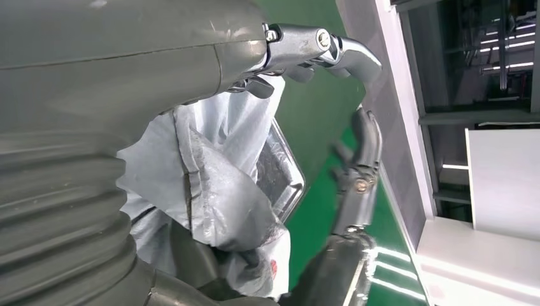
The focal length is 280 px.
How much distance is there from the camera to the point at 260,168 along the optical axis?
0.357 m

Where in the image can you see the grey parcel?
[223,185]

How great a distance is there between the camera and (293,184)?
398 millimetres
